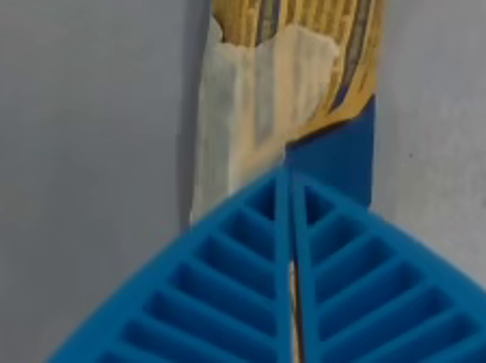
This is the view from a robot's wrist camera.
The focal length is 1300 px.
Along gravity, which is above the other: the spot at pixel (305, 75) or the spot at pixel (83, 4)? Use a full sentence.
The one that's higher is the spot at pixel (305, 75).

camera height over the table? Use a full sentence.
The camera is 24.2 cm above the table.

